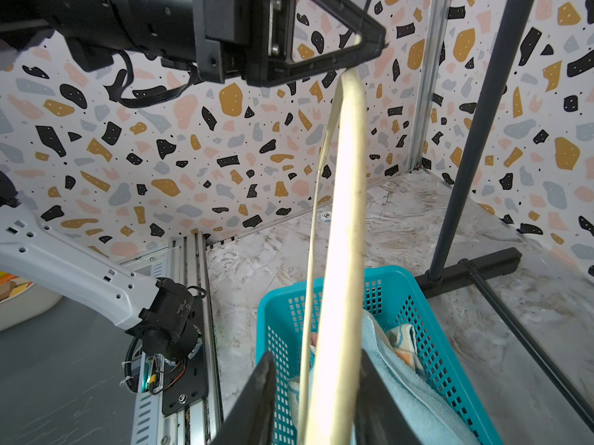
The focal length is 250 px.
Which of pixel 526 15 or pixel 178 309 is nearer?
pixel 526 15

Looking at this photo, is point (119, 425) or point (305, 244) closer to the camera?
point (119, 425)

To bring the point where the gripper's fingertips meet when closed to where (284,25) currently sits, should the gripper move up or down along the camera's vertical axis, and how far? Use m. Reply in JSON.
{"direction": "up", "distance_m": 0.160}

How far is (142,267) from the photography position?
26.33 inches

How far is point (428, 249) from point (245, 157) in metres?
0.499

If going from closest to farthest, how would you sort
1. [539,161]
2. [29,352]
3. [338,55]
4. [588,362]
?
1. [338,55]
2. [588,362]
3. [539,161]
4. [29,352]

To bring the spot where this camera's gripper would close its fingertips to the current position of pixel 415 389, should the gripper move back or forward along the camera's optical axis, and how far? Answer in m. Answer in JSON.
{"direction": "forward", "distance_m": 0.204}

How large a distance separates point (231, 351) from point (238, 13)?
1.580ft

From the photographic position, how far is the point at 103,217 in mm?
628

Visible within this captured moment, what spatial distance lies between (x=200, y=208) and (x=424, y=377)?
0.615 metres

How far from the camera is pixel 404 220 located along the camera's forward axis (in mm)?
639

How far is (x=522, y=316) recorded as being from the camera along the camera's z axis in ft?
1.388

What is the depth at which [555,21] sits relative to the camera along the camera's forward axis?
404 mm

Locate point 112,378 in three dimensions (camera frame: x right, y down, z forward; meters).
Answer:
(-0.330, 0.261, 0.475)

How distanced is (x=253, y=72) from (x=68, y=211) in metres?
0.656

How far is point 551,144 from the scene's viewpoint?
463 millimetres

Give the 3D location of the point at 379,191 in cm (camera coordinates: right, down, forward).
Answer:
(25.3, -9.0, 74.4)

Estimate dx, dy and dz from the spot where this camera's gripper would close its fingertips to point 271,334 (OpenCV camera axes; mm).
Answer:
(-46, 117, 308)

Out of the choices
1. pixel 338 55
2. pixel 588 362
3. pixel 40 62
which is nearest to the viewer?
pixel 338 55

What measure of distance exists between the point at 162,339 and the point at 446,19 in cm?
86.9

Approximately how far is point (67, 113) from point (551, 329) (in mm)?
954

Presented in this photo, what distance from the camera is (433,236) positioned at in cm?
58.6

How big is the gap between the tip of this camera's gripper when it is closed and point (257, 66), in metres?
0.154

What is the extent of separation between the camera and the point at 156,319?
0.378 m

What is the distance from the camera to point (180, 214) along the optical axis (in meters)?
0.686

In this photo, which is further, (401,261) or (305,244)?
(305,244)

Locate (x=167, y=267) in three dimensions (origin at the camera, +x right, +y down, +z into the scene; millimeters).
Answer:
(-322, 105, 653)
